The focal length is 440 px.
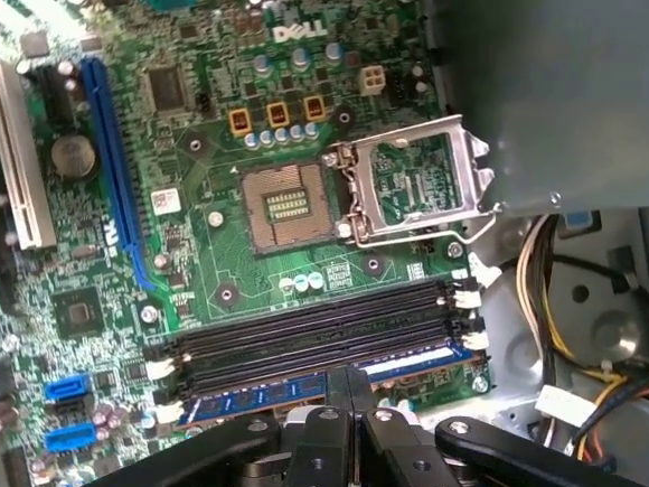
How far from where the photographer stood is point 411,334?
0.224 m

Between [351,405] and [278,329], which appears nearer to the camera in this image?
[351,405]

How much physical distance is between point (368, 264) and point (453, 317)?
50mm

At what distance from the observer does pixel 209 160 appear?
217 millimetres

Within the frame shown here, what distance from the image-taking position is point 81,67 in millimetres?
202

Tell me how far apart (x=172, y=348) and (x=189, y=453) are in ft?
0.391

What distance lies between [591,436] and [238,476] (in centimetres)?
19.3

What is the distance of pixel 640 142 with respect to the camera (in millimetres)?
123

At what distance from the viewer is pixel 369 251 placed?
0.226m

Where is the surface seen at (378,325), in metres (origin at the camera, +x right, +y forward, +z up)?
(0.028, 0.226, -0.042)

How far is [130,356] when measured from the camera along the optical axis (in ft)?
0.707

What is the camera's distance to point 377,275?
227 mm

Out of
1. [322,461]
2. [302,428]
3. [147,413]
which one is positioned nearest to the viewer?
[322,461]

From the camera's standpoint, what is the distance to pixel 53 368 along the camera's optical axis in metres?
0.212

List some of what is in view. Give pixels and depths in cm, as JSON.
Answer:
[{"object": "green motherboard", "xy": [215, 141], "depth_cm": 21.7}, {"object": "open processor socket", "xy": [282, 205], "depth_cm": 22.0}, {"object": "ram", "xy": [282, 393], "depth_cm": 20.3}]

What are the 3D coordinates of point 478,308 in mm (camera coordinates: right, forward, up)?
(77, 221, -32)

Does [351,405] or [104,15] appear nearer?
[351,405]

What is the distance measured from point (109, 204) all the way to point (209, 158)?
54mm
